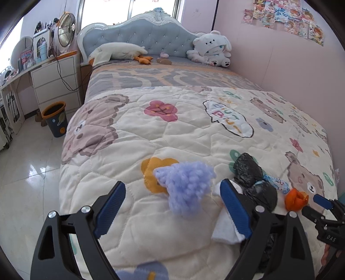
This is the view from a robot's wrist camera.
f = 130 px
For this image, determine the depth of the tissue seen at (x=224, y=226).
4.7 in.
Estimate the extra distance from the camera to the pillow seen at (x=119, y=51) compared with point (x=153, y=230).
35.7 in.
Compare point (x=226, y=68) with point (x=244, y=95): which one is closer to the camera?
Point (x=244, y=95).
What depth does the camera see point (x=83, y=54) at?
40.1 in.
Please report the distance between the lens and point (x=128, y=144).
8.2 in.
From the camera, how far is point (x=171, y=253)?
4.1 in.
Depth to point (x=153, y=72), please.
29.1 in.
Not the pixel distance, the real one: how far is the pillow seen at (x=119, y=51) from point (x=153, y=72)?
29.1 in.
